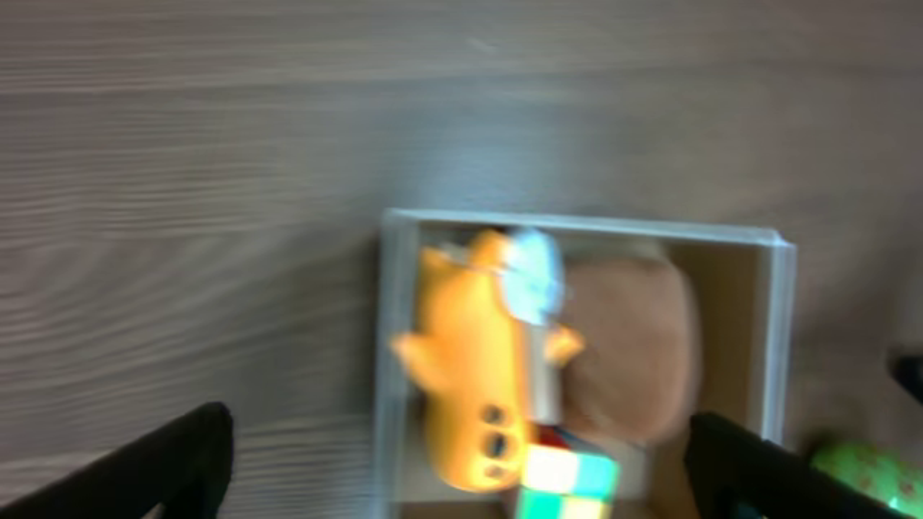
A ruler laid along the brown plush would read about 10 cm.
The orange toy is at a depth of 25 cm.
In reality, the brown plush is 6 cm wide.
